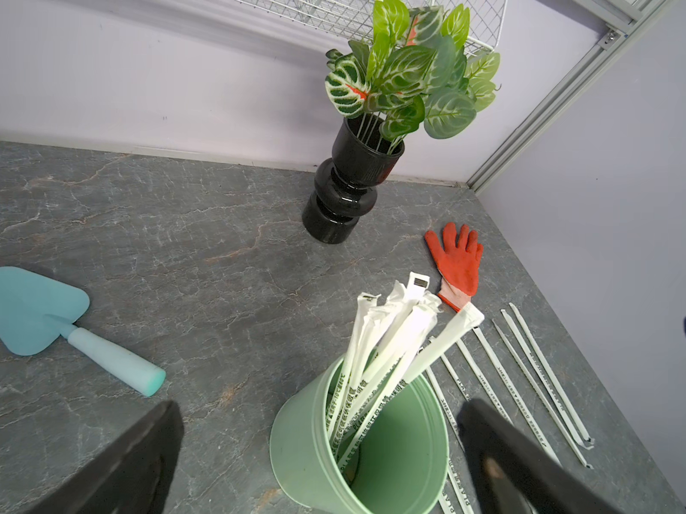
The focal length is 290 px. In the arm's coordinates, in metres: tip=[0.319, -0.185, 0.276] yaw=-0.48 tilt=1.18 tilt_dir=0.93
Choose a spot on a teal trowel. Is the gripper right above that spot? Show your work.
Teal trowel: at (32, 307)
Spot straight below the gripper: (221, 475)
Error right in the picture ≈ -0.217 m
Error up in the picture ≈ 0.127 m
Picture right, in the arm's axes = (cos(yaw), sin(yaw)) = (cos(-0.48), sin(-0.48)) = (0.887, -0.462)
Picture up, in the arm's axes = (-sin(yaw), cos(yaw)) = (0.462, 0.887)
Move = error right × picture right + error up × picture up = -0.217 × (0.887, -0.462) + 0.127 × (0.462, 0.887) = (-0.134, 0.213) m
Target = tip + move = (0.319, -0.185) + (-0.134, 0.213) = (0.185, 0.028) m
Distance to move = √((-0.134)² + 0.213²) = 0.252 m
Lined up (within 0.02 m)? 0.252 ≥ 0.02, so no
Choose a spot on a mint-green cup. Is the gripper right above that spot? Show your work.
Mint-green cup: at (398, 482)
Spot straight below the gripper: (221, 475)
Error right in the picture ≈ 0.130 m
Error up in the picture ≈ -0.008 m
Picture right, in the arm's axes = (cos(yaw), sin(yaw)) = (cos(-0.48), sin(-0.48)) = (0.887, -0.462)
Picture up, in the arm's axes = (-sin(yaw), cos(yaw)) = (0.462, 0.887)
Move = error right × picture right + error up × picture up = 0.130 × (0.887, -0.462) + (-0.008) × (0.462, 0.887) = (0.112, -0.067) m
Target = tip + move = (0.319, -0.185) + (0.112, -0.067) = (0.431, -0.252) m
Distance to move = √(0.112² + (-0.067)²) = 0.131 m
Lined up (within 0.02 m)? 0.131 ≥ 0.02, so no
